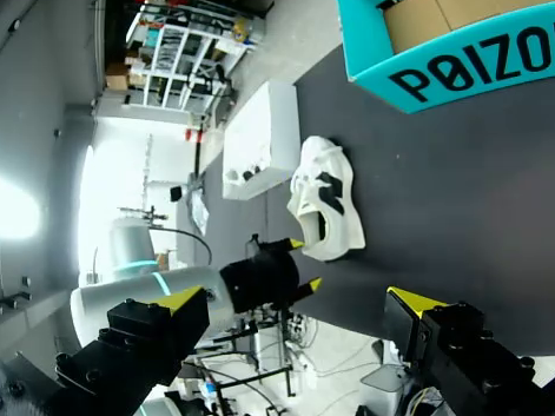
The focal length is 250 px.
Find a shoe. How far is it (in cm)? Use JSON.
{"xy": [321, 203], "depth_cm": 47.8}
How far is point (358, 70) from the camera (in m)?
0.33
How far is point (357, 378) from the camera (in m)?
1.36
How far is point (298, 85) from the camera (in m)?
0.71
